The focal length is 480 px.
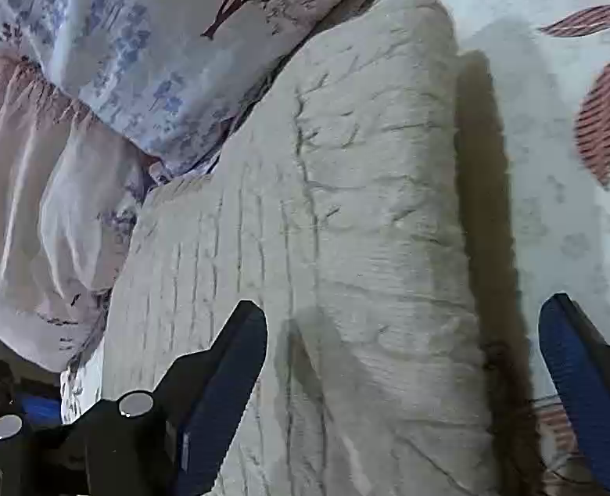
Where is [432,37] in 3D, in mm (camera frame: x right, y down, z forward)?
(36, -62, 129)

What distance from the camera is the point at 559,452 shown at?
0.335 feet

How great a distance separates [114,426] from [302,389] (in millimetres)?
61

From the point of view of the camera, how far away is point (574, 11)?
0.411 feet

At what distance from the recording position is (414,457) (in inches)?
3.76

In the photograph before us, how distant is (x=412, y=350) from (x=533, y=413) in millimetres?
41

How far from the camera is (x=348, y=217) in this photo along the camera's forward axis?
0.424 feet

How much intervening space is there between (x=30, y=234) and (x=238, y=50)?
281 mm

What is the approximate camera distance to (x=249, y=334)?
0.121m

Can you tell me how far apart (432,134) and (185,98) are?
21.1 cm

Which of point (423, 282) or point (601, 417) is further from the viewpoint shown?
point (423, 282)

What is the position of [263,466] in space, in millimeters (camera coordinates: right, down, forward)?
(-15, 65, 135)

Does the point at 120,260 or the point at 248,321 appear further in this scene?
the point at 120,260

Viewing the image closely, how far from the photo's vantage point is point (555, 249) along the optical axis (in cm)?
11.8

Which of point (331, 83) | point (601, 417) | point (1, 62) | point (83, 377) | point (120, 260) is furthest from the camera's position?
point (83, 377)

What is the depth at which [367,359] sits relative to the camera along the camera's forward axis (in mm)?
112

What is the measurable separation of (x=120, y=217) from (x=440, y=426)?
1.123 feet

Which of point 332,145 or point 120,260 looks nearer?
point 332,145

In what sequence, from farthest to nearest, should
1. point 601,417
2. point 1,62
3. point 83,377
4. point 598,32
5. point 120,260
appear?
point 83,377
point 120,260
point 1,62
point 598,32
point 601,417

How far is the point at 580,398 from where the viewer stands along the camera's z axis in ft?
0.265

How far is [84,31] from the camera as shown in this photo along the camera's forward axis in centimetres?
24.8

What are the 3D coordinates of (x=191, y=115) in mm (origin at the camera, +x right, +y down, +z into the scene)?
(-76, -83, 301)

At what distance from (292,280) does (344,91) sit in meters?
0.060
